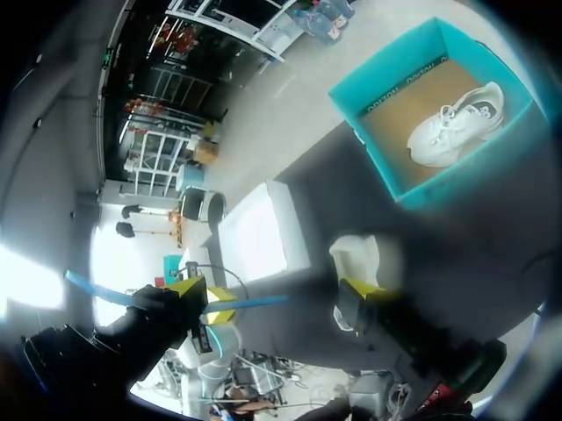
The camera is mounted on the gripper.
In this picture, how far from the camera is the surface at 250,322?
The camera is 29.3 inches from the surface at 250,322.
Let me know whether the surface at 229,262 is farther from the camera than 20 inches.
Yes.
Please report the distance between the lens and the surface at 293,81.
70.4 inches from the camera.
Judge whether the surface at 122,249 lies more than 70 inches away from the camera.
Yes.
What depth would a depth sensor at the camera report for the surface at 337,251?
Estimated at 14.3 inches.
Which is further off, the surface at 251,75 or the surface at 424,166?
The surface at 251,75 is further.
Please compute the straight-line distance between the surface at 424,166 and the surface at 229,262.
~28.5 inches
